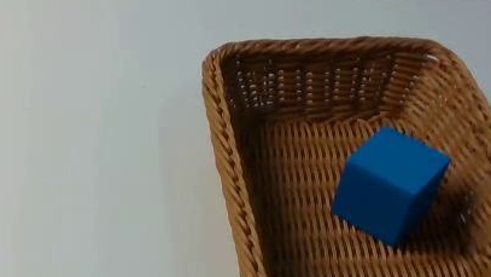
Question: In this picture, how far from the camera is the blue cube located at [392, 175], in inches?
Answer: Approx. 19.0 inches.

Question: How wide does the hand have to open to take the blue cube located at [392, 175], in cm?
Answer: Approx. 6.4 centimeters.

